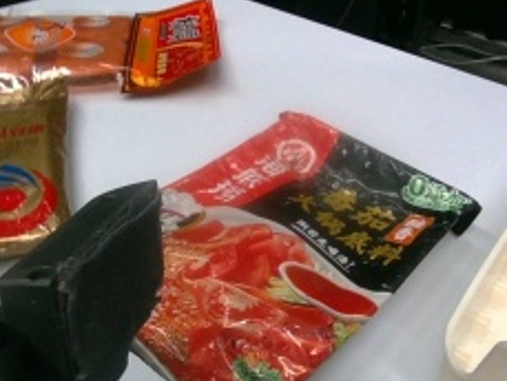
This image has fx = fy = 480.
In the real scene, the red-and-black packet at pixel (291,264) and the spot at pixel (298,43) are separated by 34.5 cm, point to point.
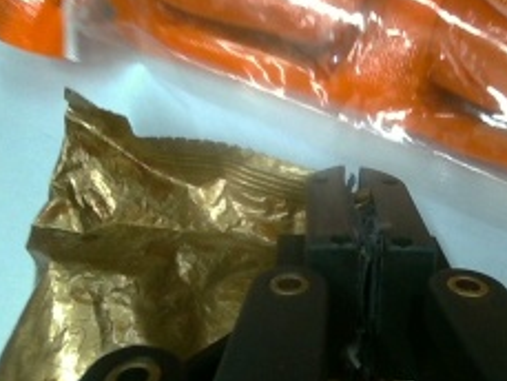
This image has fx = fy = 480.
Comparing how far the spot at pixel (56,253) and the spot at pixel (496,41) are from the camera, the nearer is the spot at pixel (56,253).
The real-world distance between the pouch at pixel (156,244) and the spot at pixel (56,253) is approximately 1.6 cm.
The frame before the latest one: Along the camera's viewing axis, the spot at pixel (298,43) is 52.2 cm out.
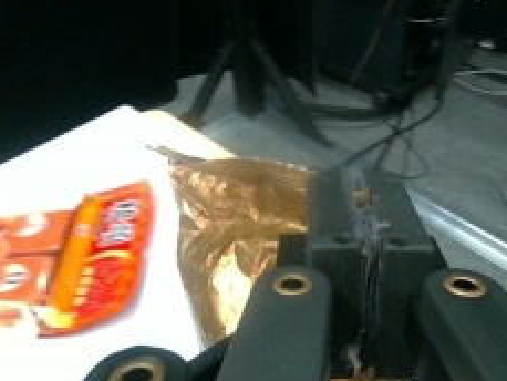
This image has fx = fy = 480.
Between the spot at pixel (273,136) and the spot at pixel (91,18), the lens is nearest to the spot at pixel (91,18).
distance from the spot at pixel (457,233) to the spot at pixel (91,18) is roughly 115.1 cm
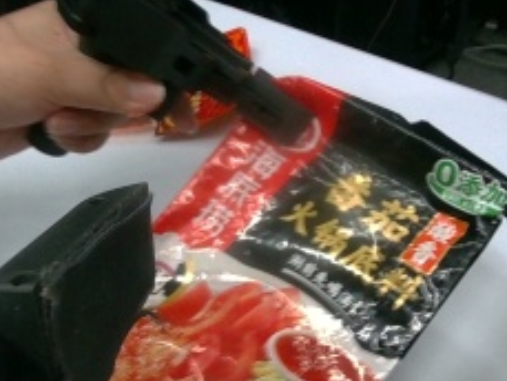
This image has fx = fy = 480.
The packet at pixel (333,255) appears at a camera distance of 23.9 cm.
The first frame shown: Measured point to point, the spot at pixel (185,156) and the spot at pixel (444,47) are 194.9 cm apart.
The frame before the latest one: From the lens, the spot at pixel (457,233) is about 129.3 cm away.
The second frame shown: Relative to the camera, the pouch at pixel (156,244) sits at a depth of 9.0 cm.
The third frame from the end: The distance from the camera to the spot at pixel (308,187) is 9.4 cm.
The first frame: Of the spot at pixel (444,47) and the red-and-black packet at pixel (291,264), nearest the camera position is the red-and-black packet at pixel (291,264).
